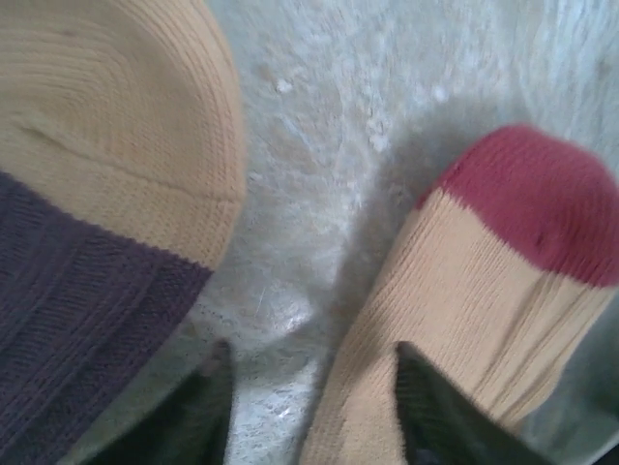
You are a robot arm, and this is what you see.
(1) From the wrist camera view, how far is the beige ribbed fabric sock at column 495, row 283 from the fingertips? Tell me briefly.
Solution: 6.0 cm away.
